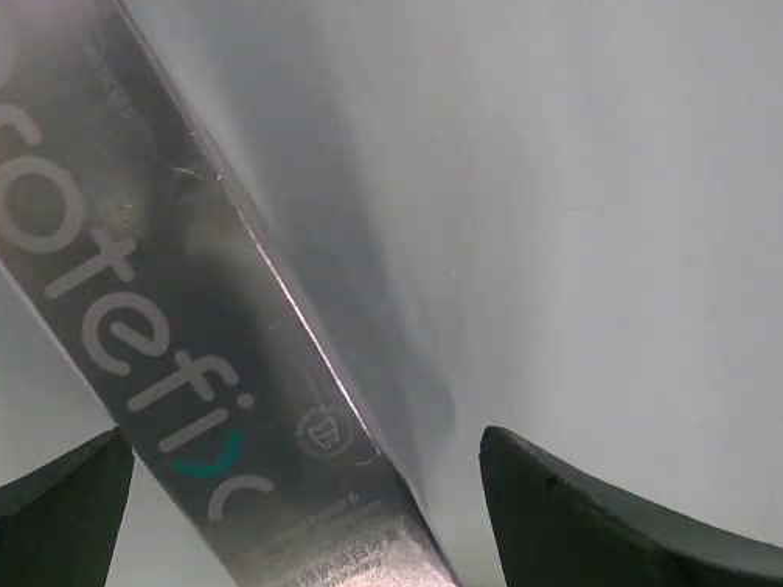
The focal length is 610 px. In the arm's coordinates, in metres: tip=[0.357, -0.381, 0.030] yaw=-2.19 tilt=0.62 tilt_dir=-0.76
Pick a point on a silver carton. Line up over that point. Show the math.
Silver carton: at (182, 320)
Spot straight below the gripper: (303, 443)
Error right in the image ≈ -0.026 m
Error up in the image ≈ 0.036 m
Image right, in the arm's axes = (cos(yaw), sin(yaw)) = (cos(-2.19), sin(-2.19)) = (-0.580, -0.814)
Image up, in the arm's axes = (-sin(yaw), cos(yaw)) = (0.814, -0.580)
Move = error right * image right + error up * image up = -0.026 * (-0.580, -0.814) + 0.036 * (0.814, -0.580) = (0.044, 0.000) m
New position = tip + move = (0.357, -0.381) + (0.044, 0.000) = (0.401, -0.381) m
Distance to move = sqrt(0.044^2 + 0.000^2) = 0.044 m
Already lined up (within 0.02 m)? 0.044 >= 0.02, so no
